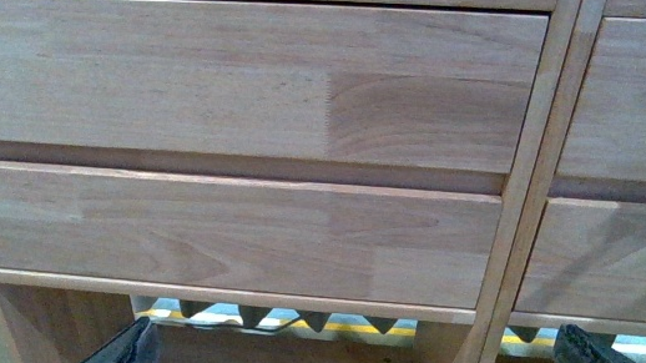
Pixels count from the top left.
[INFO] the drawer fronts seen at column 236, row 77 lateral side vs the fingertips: left
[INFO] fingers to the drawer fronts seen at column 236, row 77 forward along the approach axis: 34.7 cm
